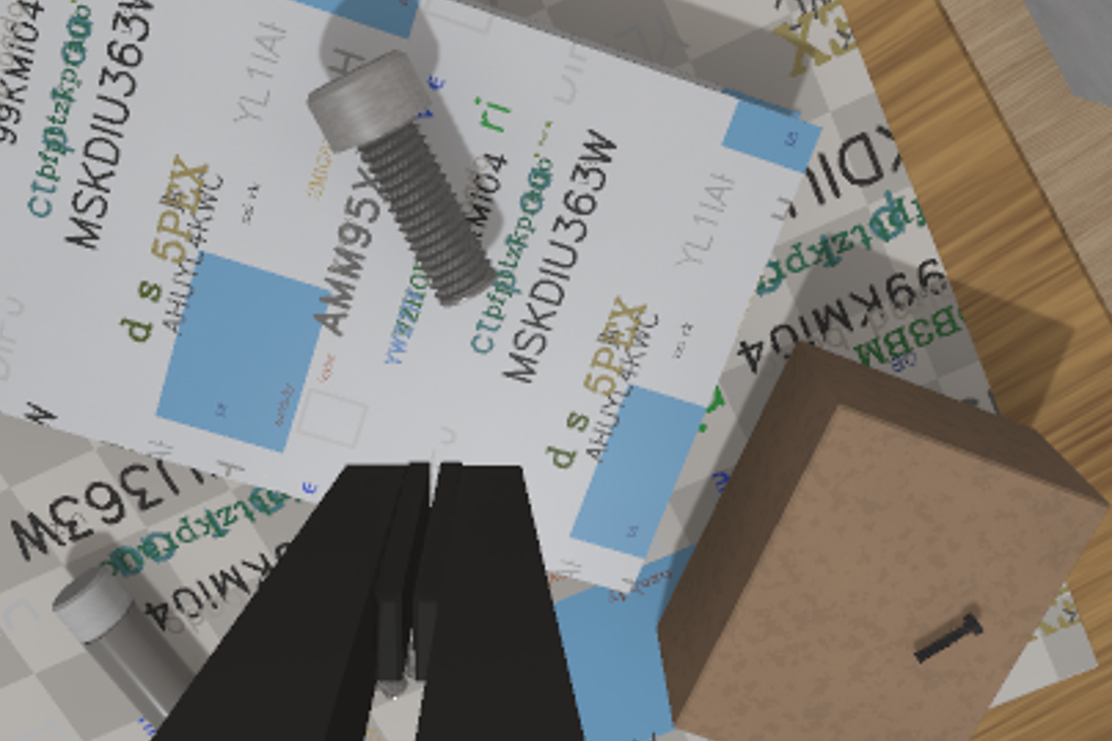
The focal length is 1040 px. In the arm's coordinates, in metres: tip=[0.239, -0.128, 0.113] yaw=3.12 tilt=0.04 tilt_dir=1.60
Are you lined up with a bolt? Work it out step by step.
Bolt: at (405, 169)
Spot straight below the gripper: (490, 189)
Error right in the image ≈ -0.018 m
Error up in the image ≈ 0.008 m
Image right, in the arm's axes = (cos(yaw), sin(yaw)) = (cos(3.12), sin(3.12)) = (-1.000, 0.022)
Image up, in the arm's axes = (-sin(yaw), cos(yaw)) = (-0.022, -1.000)
Move = error right * image right + error up * image up = -0.018 * (-1.000, 0.022) + 0.008 * (-0.022, -1.000) = (0.018, -0.008) m
Goal = tip + move = (0.239, -0.128) + (0.018, -0.008) = (0.257, -0.136) m
Distance to move = sqrt(0.018^2 + (-0.008)^2) = 0.01970 m
Lined up (within 0.02 m)? 0.01970 < 0.02, so yes
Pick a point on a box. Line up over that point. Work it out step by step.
Box: at (868, 577)
Spot straight below the gripper: (490, 189)
Error right in the image ≈ 0.096 m
Error up in the image ≈ -0.093 m
Image right, in the arm's axes = (cos(yaw), sin(yaw)) = (cos(3.12), sin(3.12)) = (-1.000, 0.022)
Image up, in the arm's axes = (-sin(yaw), cos(yaw)) = (-0.022, -1.000)
Move = error right * image right + error up * image up = 0.096 * (-1.000, 0.022) + (-0.093) * (-0.022, -1.000) = (-0.094, 0.095) m
Goal = tip + move = (0.239, -0.128) + (-0.094, 0.095) = (0.145, -0.033) m
Distance to move = sqrt((-0.094)^2 + 0.095^2) = 0.134 m
Already lined up (within 0.02 m)? 0.134 >= 0.02, so no
